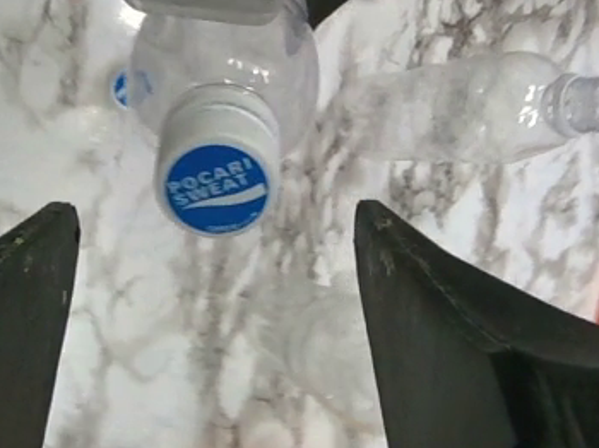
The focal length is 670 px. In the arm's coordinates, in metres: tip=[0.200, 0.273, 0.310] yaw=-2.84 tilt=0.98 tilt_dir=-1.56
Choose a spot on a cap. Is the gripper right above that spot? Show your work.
Cap: pixel (219, 156)
Spot straight below the gripper: (193, 215)
Offset right in the picture ≈ 0.003 m
Offset up in the picture ≈ 0.014 m
Picture right, in the arm's axes = (cos(yaw), sin(yaw)) = (cos(-2.84), sin(-2.84)) = (-0.955, -0.297)
Picture up, in the arm's axes = (-sin(yaw), cos(yaw)) = (0.297, -0.955)
Move = offset right × picture right + offset up × picture up = 0.003 × (-0.955, -0.297) + 0.014 × (0.297, -0.955) = (0.001, -0.014) m
Goal = tip + move = (0.200, 0.273) + (0.001, -0.014) = (0.201, 0.259) m
Length of the move = √(0.001² + (-0.014)²) = 0.014 m
Lined up (within 0.02 m)? 0.014 < 0.02, so yes
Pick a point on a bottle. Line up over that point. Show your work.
Bottle: pixel (500, 108)
Spot straight below the gripper: (193, 215)
Offset right in the picture ≈ 0.215 m
Offset up in the picture ≈ 0.040 m
Picture right, in the arm's axes = (cos(yaw), sin(yaw)) = (cos(-2.84), sin(-2.84)) = (-0.955, -0.297)
Picture up, in the arm's axes = (-sin(yaw), cos(yaw)) = (0.297, -0.955)
Move = offset right × picture right + offset up × picture up = 0.215 × (-0.955, -0.297) + 0.040 × (0.297, -0.955) = (-0.193, -0.102) m
Goal = tip + move = (0.200, 0.273) + (-0.193, -0.102) = (0.007, 0.171) m
Length of the move = √((-0.193)² + (-0.102)²) = 0.218 m
Lined up to begin with (within 0.02 m)? 0.218 ≥ 0.02, so no
